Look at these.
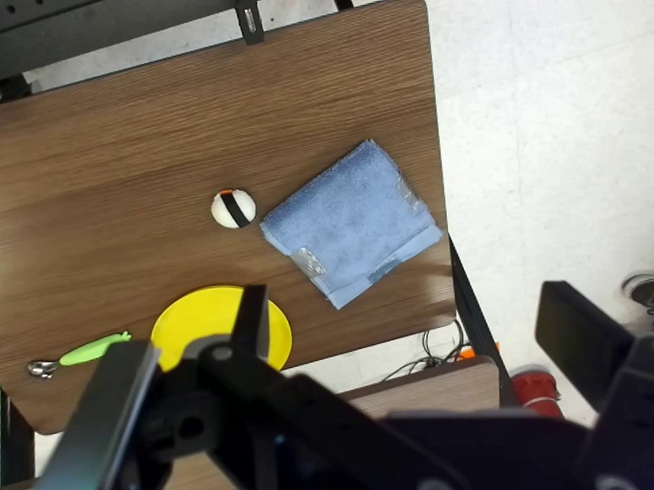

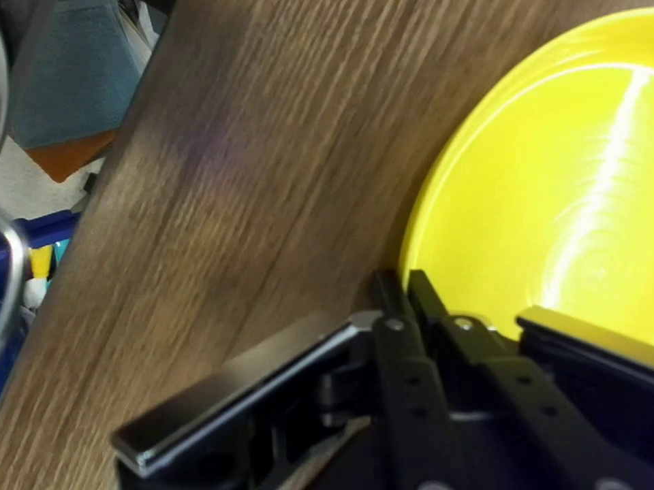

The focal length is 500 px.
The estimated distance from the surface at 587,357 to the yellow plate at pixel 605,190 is four inches.
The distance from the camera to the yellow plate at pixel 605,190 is seven inches.
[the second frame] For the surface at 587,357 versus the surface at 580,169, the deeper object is the surface at 580,169.
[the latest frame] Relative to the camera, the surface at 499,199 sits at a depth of seven inches.
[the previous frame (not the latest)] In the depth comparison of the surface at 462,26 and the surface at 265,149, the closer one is the surface at 265,149.
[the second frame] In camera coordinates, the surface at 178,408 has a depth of four inches.
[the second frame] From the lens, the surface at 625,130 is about seven inches away.
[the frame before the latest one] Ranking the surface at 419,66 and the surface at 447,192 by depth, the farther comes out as the surface at 447,192.
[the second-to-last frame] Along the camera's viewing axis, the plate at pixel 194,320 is twenty-five inches out.
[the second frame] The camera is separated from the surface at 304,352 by four inches.
